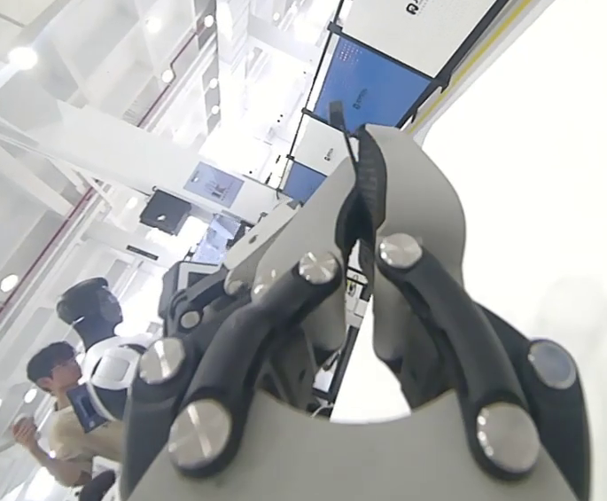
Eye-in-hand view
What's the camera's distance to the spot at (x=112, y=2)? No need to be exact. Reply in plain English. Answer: The camera is separated from the spot at (x=112, y=2) by 18 feet.
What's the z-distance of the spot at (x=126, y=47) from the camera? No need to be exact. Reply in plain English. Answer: From the lens, the spot at (x=126, y=47) is about 21 feet away.
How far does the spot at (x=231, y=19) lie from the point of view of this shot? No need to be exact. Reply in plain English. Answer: From where the picture was taken, the spot at (x=231, y=19) is about 23 feet away.
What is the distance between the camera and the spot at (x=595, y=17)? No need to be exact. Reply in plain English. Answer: In this image, the depth of the spot at (x=595, y=17) is roughly 1 foot.
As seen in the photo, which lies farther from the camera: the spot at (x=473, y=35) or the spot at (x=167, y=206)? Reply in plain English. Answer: In terms of distance to the camera, between the spot at (x=473, y=35) and the spot at (x=167, y=206) the larger belongs to the spot at (x=167, y=206).
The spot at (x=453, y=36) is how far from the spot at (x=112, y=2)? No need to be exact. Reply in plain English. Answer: A string stretched from the spot at (x=112, y=2) to the spot at (x=453, y=36) would measure 17 feet.
